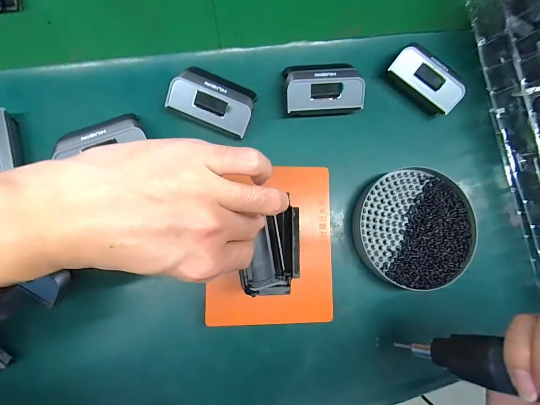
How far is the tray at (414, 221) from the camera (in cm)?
28.9
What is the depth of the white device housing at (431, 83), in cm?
30.3
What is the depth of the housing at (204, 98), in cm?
27.6
